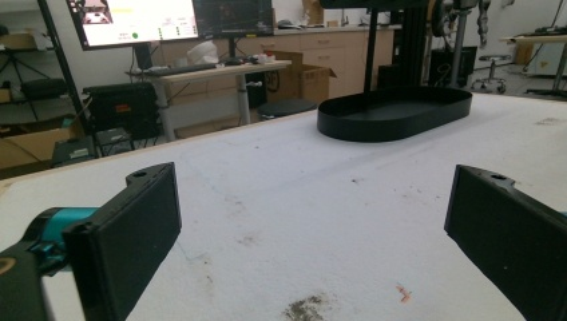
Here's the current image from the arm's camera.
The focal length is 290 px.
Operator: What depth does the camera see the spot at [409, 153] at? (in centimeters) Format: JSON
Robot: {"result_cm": 37.2}
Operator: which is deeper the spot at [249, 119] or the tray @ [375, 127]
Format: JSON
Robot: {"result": "spot at [249, 119]"}
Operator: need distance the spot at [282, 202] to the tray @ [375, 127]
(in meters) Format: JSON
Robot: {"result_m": 0.189}
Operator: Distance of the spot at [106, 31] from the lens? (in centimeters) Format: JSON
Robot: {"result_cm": 146.1}
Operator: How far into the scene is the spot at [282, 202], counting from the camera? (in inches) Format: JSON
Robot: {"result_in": 10.6}
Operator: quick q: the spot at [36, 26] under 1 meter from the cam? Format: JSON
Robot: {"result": false}
